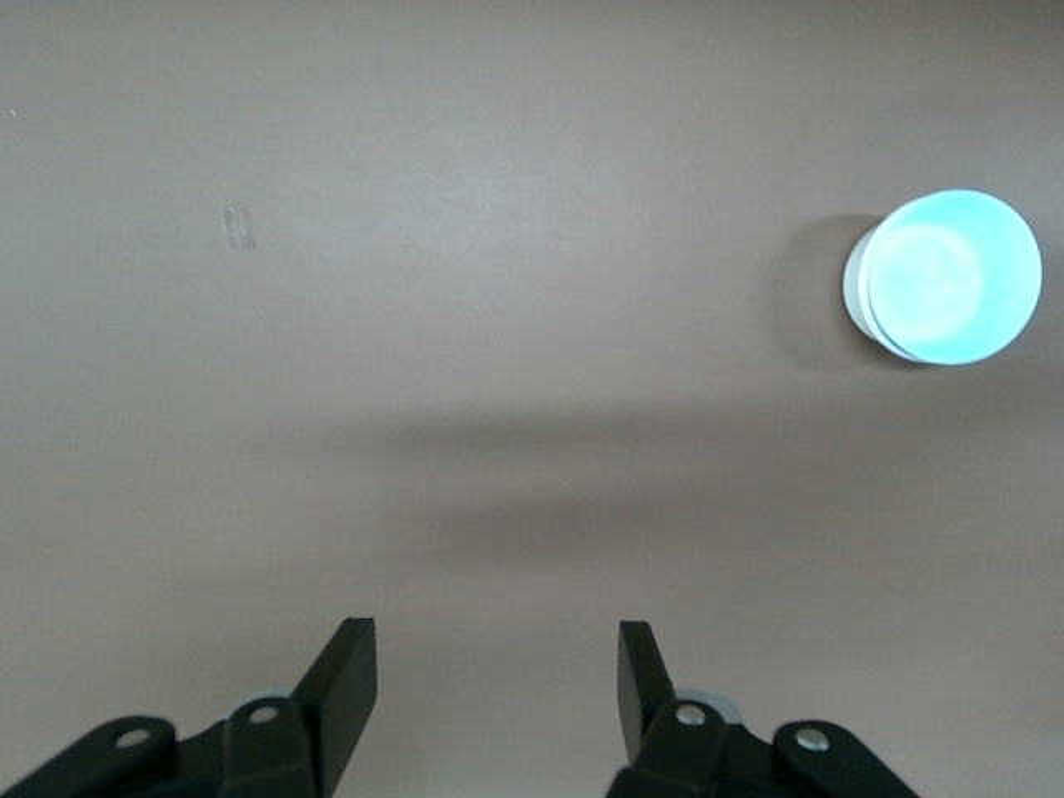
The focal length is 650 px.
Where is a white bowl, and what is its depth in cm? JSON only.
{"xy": [943, 278], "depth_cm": 48.4}
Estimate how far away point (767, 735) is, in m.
0.549
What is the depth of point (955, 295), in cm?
48.2
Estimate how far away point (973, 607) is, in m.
0.549
